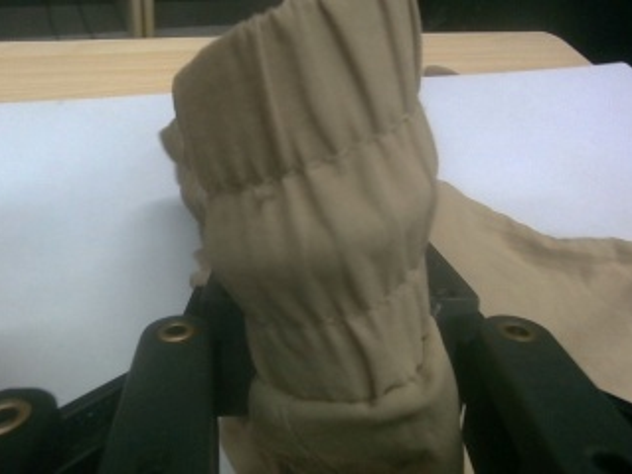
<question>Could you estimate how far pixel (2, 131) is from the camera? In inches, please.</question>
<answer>About 9.2 inches.</answer>
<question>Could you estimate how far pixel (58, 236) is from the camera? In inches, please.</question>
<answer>About 8.2 inches.</answer>
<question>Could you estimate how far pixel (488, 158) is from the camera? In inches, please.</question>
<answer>About 13.7 inches.</answer>
